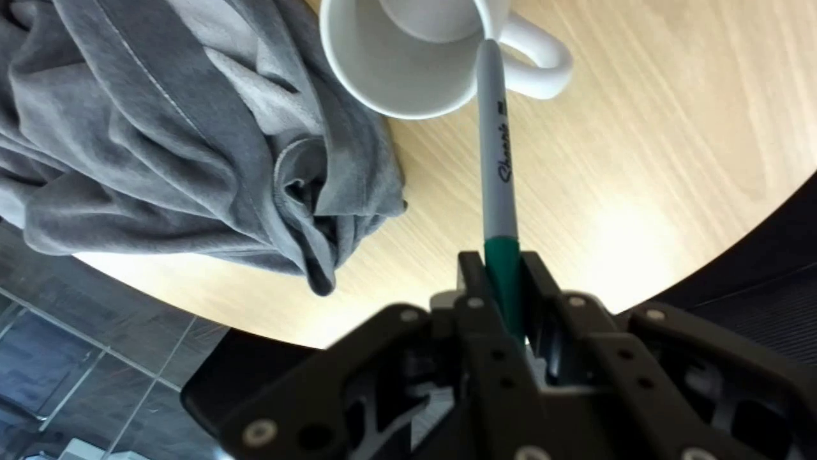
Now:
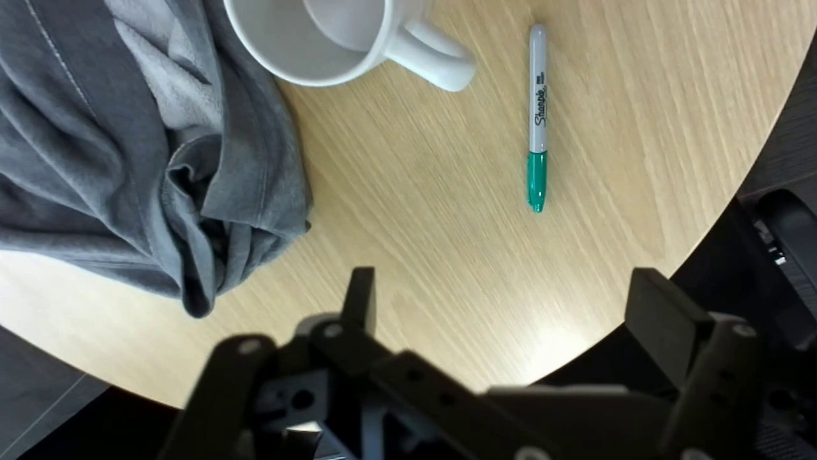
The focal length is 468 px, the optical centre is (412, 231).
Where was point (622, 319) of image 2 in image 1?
[715, 255]
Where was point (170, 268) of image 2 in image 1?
[291, 255]
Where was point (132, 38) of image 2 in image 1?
[224, 63]
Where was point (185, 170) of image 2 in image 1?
[297, 183]
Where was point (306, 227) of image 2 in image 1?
[404, 207]
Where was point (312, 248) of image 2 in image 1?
[409, 219]
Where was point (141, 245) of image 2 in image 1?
[261, 238]
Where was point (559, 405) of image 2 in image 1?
on the gripper
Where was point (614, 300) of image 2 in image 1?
[709, 239]
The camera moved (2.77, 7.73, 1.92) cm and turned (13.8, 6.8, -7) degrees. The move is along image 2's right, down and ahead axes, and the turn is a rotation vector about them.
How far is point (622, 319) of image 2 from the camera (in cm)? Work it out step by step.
Same point in image 1: (715, 255)
Lens distortion: small
With the camera's turn undone = (715, 255) rotated by (-13.8, -6.8, 7) degrees = (642, 400)
Disparity in y = 400 - 319 = 81 px
Pixels from centre = 400 - 231 = 169 px
Depth = (focal length * move down - pixels from centre * move ahead) / disparity = (468 * 7.73 - 169 * 1.92) / 81 = (3617.64 - 324.48) / 81 = 3293.16 / 81 = 40.7 cm
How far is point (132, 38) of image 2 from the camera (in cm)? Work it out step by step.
Same point in image 1: (224, 63)
Lens distortion: small
With the camera's turn undone = (224, 63) rotated by (-13.8, -6.8, 7) degrees = (185, 152)
Disparity in y = 152 - 38 = 114 px
Pixels from centre = 152 - 231 = -79 px
Depth = (focal length * move down - pixels from centre * move ahead) / disparity = (468 * 7.73 - (-79) * 1.92) / 114 = (3617.64 - (-151.68)) / 114 = 3769.32 / 114 = 33.1 cm
